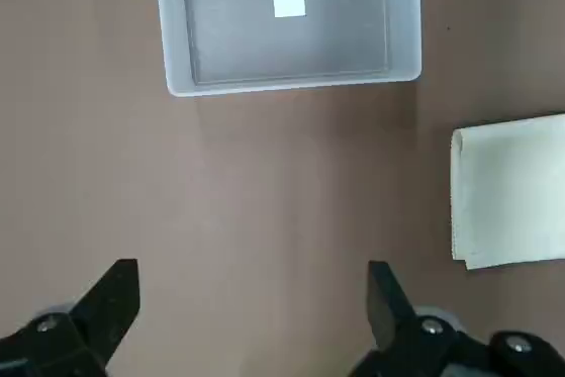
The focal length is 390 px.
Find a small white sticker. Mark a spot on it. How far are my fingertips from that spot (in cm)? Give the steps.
Where the fingertips would meet: pixel (255, 267), depth: about 15.6 cm
Small white sticker: pixel (289, 4), depth: about 58.0 cm
Ahead = object depth - fingertip depth = 58.0 - 15.6 = 42.4 cm
Right of the fingertips: about 2.7 cm
Down from the fingertips: about -25.1 cm
Distance = sqrt(ahead^2 + right^2 + down^2) = sqrt(42.4^2 + 2.7^2 + (-25.1)^2) = 49.3 cm
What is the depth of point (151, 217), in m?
0.623
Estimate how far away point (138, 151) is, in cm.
60.8
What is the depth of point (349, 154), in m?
0.609
